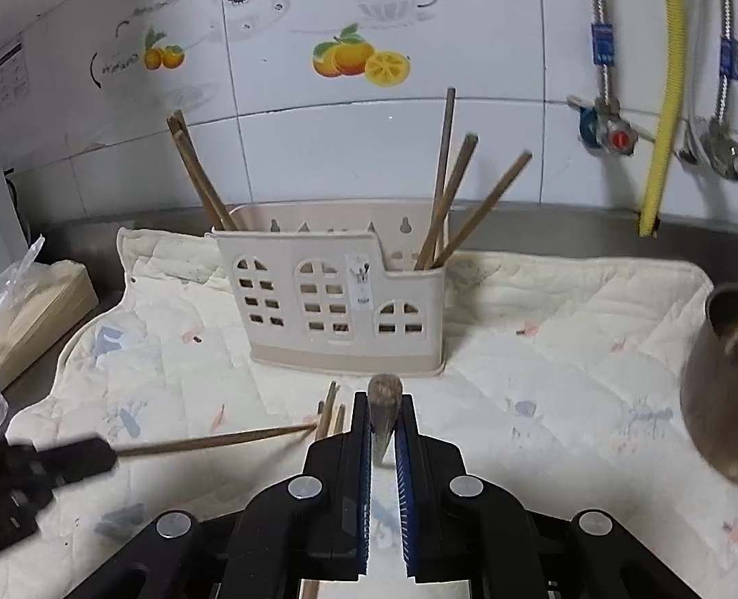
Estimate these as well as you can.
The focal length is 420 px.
Question: How far is the wrapped box located at (30,308) from the cream utensil holder located at (341,308) (inches)? Reply in plain English.
Answer: Best guess: 18.5 inches.

Question: Estimate, in the real 3D scene, the distance from the yellow pipe located at (675,42) to the quilted mat located at (570,383). Measure in inches. Reply in plain English.
Answer: Just about 13.2 inches.

Question: Work out how far the wrapped box located at (30,308) is from the camera's viewpoint. Measure in inches. Reply in plain English.
Answer: Maybe 17.9 inches.

Question: What's the z-distance of the point at (403,340) from the camera (inches)? Reply in plain English.
Answer: Around 14.0 inches.

Question: Tell me the distance from the camera to the yellow pipe located at (675,42). Measure in inches. Reply in plain English.
Answer: I'd say 9.8 inches.

Question: distance camera the quilted mat located at (570,383)
Measure in inches. Reply in plain English.
Answer: I'd say 13.4 inches.

Question: How much is the distance from the point at (630,38) to the point at (190,374) (inches)? Reply in plain English.
Answer: Around 21.7 inches, point to point.

Question: In terms of depth, which comes first from the camera: the point at (161,276) or the point at (190,374)? Reply in plain English.
Answer: The point at (190,374), it seems.

